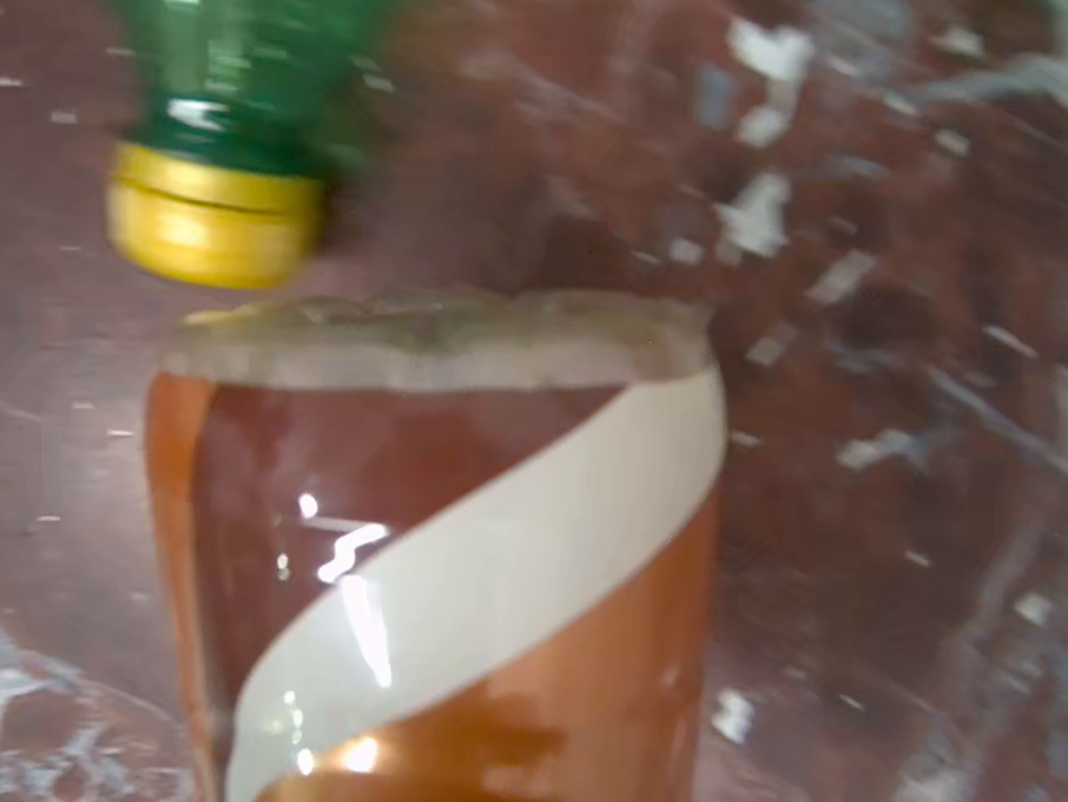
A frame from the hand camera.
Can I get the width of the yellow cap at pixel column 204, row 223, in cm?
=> Approx. 1.6 centimetres
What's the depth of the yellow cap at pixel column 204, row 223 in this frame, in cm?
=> Approx. 11.7 centimetres
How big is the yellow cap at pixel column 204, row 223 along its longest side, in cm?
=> Approx. 3.1 centimetres
